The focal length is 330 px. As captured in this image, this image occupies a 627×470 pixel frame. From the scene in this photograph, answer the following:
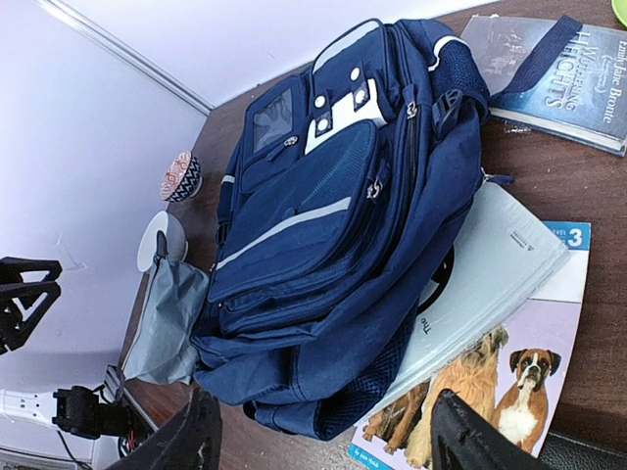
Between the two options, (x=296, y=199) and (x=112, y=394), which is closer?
(x=296, y=199)

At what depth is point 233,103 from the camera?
0.730 m

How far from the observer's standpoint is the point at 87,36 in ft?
1.916

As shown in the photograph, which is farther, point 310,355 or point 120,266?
point 120,266

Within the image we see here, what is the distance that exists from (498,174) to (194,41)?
672 mm

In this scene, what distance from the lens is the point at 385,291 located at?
0.198 metres

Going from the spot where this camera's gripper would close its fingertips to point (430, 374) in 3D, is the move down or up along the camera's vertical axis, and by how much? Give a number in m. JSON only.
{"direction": "down", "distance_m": 0.051}

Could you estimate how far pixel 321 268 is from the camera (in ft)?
0.750

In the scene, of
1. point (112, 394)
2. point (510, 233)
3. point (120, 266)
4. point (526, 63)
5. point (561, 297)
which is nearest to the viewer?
point (561, 297)

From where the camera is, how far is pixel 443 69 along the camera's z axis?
0.254 m

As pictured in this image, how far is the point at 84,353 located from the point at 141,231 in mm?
331

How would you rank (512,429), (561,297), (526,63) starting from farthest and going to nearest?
1. (526,63)
2. (561,297)
3. (512,429)

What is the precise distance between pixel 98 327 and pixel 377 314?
72.0cm

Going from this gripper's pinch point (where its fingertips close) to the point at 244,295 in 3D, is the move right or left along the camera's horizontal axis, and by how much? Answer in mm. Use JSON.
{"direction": "left", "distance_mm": 66}

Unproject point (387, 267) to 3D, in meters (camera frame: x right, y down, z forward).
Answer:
(0.040, 0.020, 0.190)

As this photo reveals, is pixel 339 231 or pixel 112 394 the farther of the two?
pixel 112 394

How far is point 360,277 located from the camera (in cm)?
21.3

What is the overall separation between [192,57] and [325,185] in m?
0.634

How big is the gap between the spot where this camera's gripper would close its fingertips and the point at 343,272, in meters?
0.133

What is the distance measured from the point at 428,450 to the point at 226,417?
0.262 m

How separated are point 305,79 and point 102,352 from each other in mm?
729

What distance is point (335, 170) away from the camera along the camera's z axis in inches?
10.07

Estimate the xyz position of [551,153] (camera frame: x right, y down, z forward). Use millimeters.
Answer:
(208, -71, 242)

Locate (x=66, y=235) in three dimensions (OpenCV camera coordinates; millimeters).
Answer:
(-558, 6, 588)

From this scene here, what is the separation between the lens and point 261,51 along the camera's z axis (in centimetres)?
61.6

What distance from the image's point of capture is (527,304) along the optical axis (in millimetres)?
200

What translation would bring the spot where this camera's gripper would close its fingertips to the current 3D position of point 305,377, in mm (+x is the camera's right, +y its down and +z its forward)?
(-11, 43, 118)
